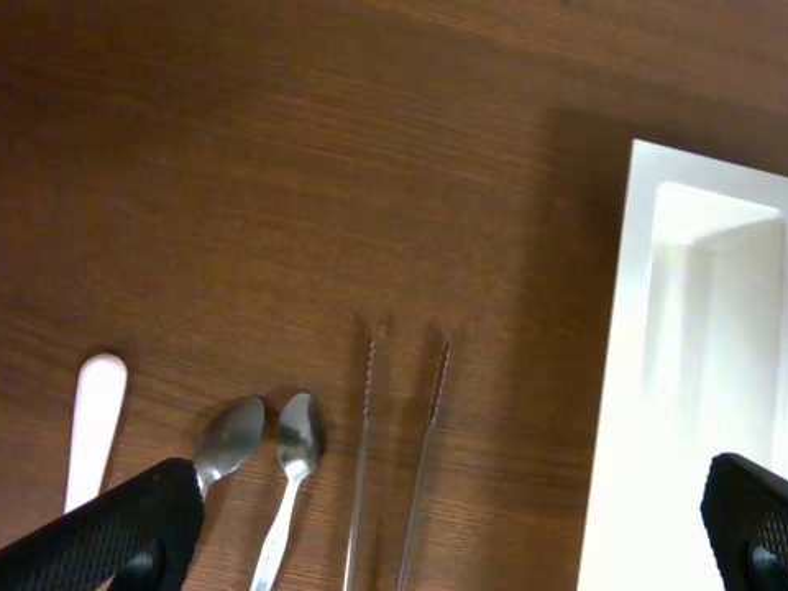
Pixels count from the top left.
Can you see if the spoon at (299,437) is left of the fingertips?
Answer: Yes.
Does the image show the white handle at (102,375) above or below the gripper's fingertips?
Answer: Above.
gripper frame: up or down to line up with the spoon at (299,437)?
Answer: down
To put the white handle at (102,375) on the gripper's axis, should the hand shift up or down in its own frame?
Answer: down
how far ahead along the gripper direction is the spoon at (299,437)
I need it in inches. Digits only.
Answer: 5.7
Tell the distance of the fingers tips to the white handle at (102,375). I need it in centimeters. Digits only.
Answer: 25.2
